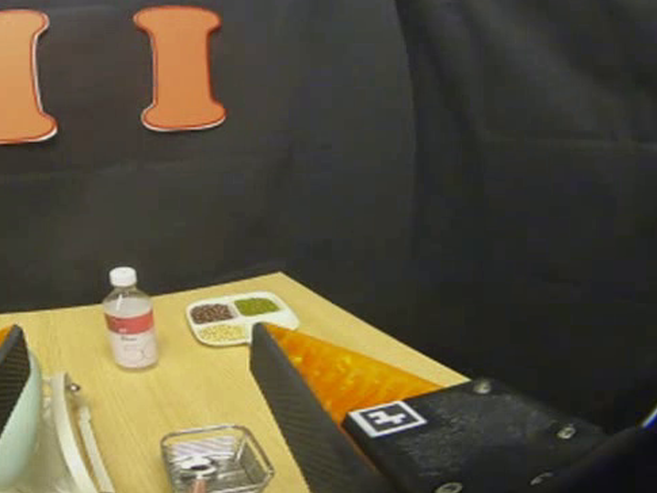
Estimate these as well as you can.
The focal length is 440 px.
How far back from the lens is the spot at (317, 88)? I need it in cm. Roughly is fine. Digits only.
83
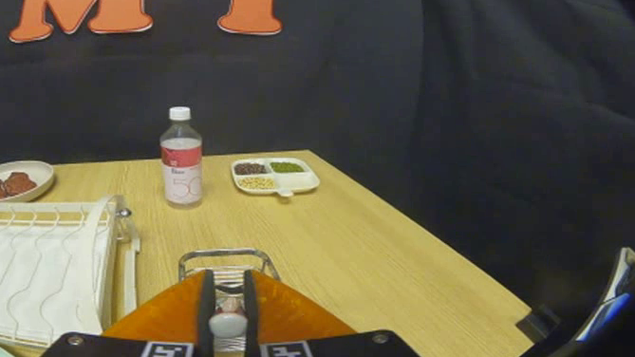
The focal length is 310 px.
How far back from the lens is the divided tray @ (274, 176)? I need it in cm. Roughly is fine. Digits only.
58
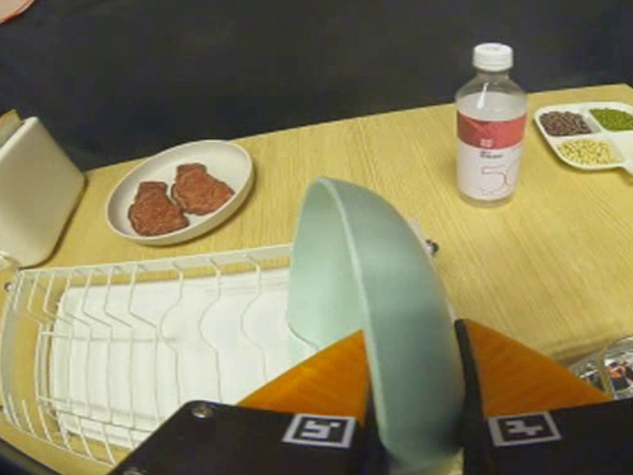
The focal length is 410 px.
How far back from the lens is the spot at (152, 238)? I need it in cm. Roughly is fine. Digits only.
43
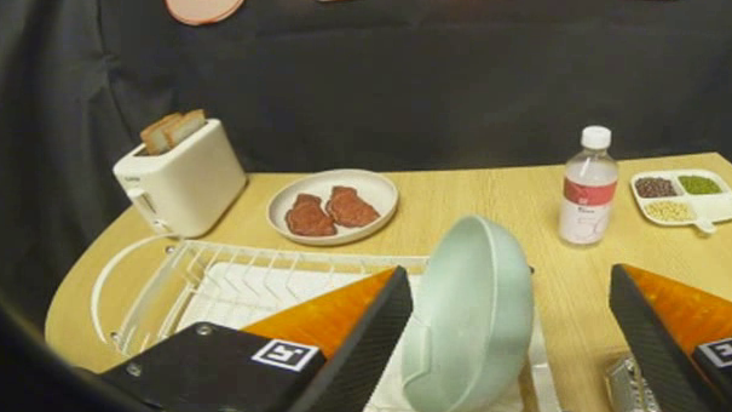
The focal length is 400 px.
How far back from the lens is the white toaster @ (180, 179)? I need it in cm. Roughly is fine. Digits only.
54
